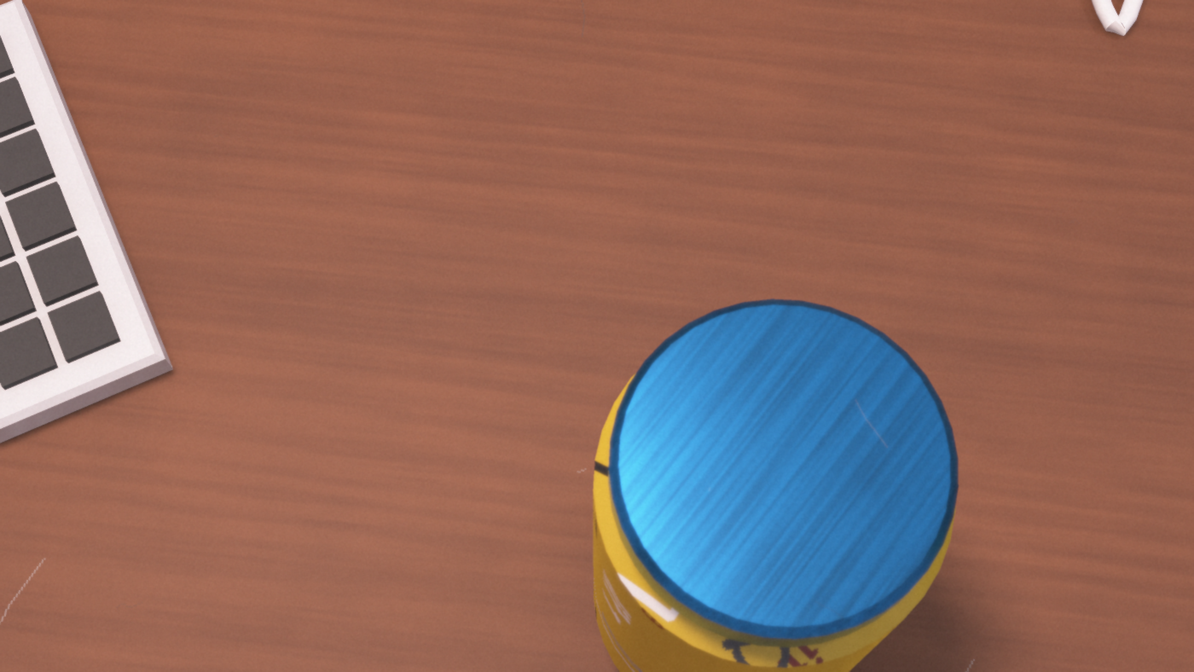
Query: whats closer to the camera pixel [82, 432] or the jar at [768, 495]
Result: That's the jar at [768, 495].
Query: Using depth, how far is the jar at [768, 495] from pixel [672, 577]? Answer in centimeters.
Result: Somewhere around 2.5 centimeters.
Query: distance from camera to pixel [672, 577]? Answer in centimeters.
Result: 33.2 centimeters.
